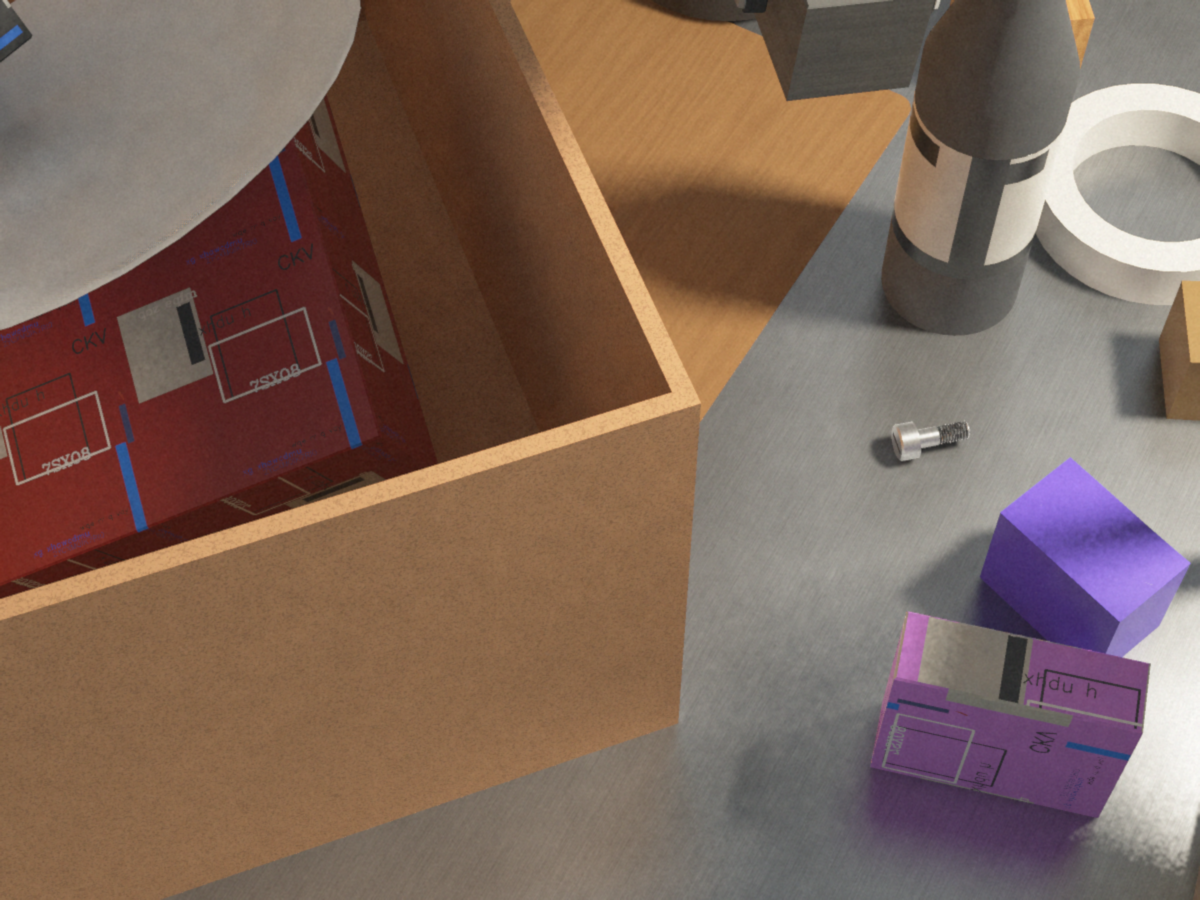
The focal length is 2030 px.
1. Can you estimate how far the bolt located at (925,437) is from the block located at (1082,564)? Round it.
10 cm.
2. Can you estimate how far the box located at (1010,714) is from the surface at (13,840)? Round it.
34 cm.
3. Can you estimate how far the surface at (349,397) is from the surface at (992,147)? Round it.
26 cm.
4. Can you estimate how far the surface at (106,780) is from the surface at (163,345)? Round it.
16 cm.
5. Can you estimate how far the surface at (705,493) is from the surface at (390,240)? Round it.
19 cm.
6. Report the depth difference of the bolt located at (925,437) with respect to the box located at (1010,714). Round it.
13 cm.
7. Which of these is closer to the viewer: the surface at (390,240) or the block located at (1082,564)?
The block located at (1082,564).
